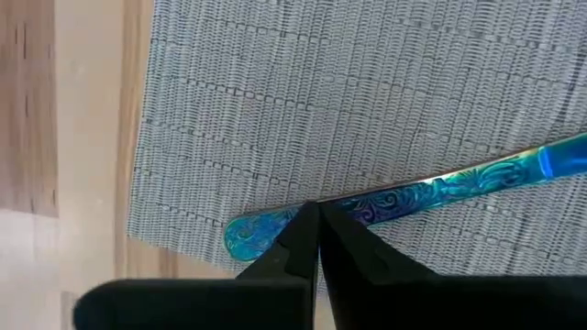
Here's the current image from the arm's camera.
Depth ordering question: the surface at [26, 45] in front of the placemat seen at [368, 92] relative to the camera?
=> no
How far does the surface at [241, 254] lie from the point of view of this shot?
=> 4.8 inches
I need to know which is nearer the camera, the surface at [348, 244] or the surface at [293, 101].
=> the surface at [348, 244]
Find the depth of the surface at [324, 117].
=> 4.4 inches
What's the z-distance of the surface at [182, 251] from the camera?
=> 5.2 inches
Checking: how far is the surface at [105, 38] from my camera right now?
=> 5.0 inches
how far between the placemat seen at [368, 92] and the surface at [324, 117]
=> 0.7 inches
